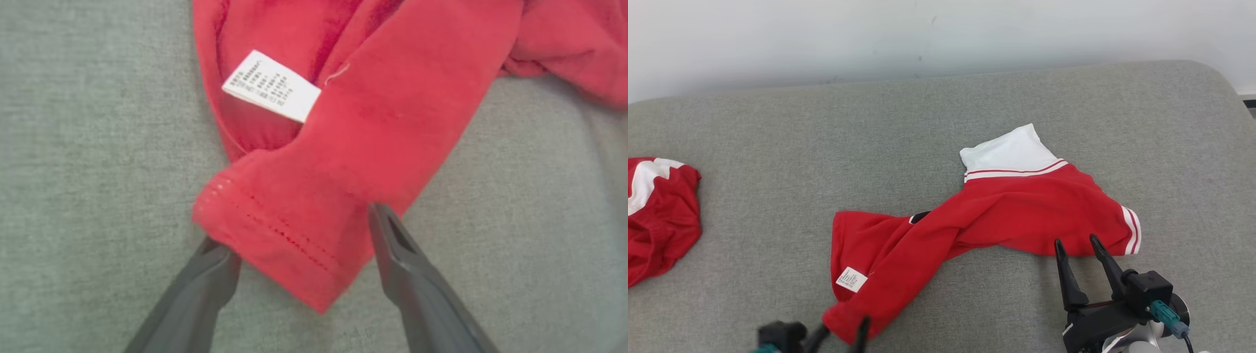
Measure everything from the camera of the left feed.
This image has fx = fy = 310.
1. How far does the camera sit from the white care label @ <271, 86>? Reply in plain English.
I'd say 12.5 cm.
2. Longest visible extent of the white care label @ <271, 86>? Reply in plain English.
Somewhere around 3.4 cm.
